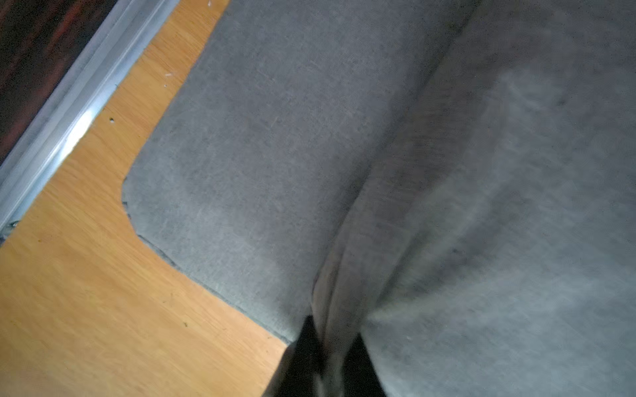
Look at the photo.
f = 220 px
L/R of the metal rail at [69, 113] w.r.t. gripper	left
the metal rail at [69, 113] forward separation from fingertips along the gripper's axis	4.2 in
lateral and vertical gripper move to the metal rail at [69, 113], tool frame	left: 7.1 in; up: 2.6 in
